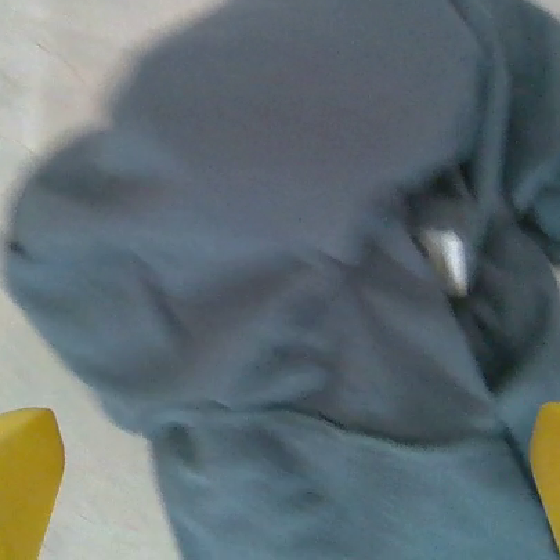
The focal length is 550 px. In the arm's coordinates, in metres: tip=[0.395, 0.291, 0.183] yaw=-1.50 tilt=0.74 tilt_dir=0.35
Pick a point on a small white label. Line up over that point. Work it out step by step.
Small white label: at (448, 259)
Spot straight below the gripper: (368, 399)
Gap right in the image ≈ 0.032 m
Gap up in the image ≈ 0.051 m
Image right, in the arm's axes = (cos(yaw), sin(yaw)) = (cos(-1.50), sin(-1.50)) = (0.071, -0.997)
Image up, in the arm's axes = (-sin(yaw), cos(yaw)) = (0.997, 0.071)
Move = gap right × image right + gap up × image up = 0.032 × (0.071, -0.997) + 0.051 × (0.997, 0.071) = (0.053, -0.028) m
Target = tip + move = (0.395, 0.291) + (0.053, -0.028) = (0.448, 0.263) m
Length of the move = √(0.053² + (-0.028)²) = 0.060 m
Lined up before the move (within 0.02 m)? 0.060 ≥ 0.02, so no
